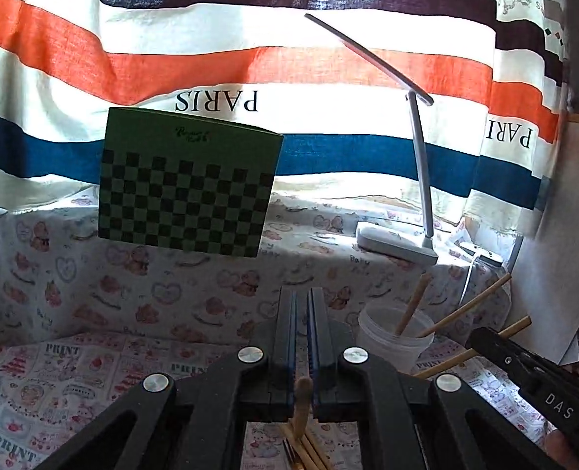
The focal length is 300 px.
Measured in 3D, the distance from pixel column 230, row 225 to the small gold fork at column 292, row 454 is 0.24 meters.
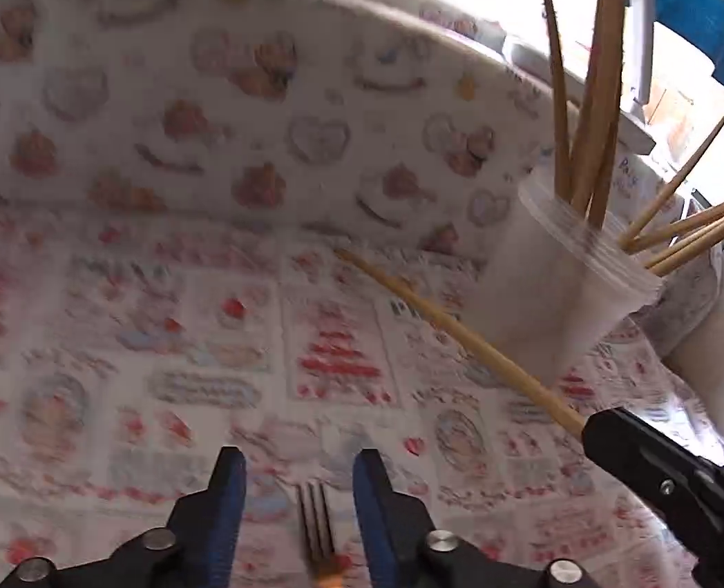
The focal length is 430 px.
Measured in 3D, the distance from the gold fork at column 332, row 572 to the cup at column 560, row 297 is 0.16 meters.
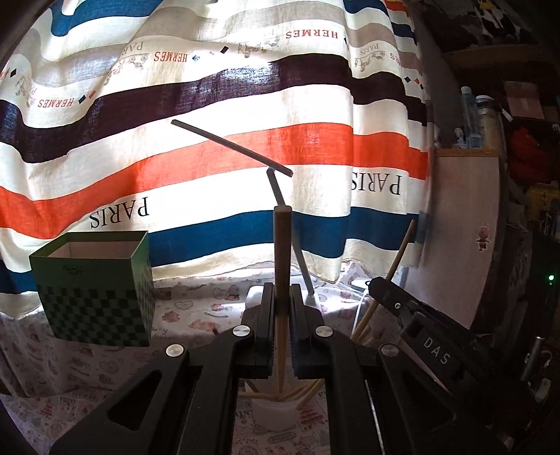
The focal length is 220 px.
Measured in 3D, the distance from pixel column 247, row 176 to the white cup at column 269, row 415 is 0.38 meters.
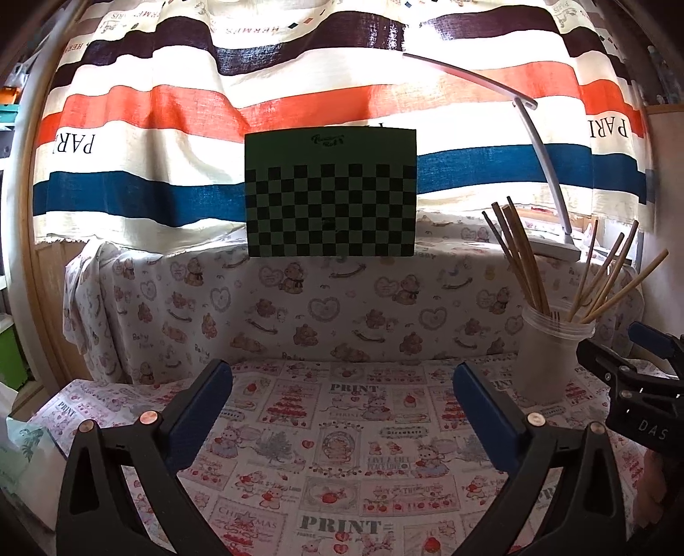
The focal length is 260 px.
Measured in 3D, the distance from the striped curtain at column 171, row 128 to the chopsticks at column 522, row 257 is 0.42 meters.
